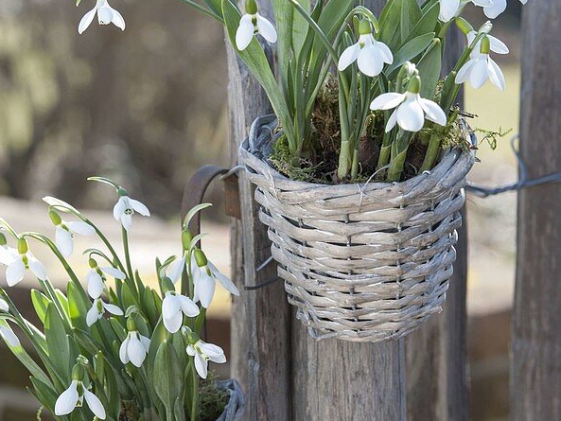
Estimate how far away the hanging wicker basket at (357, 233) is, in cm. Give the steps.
Edges: (240, 163), (474, 163)
Physical size ≈ 15.1 cm
Apparent size = 474 - 240 = 234 px
Focal length ≈ 2920 px
Depth = focal length * physical size / apparent size = 2920 * 15.1 / 234 = 188.4 cm
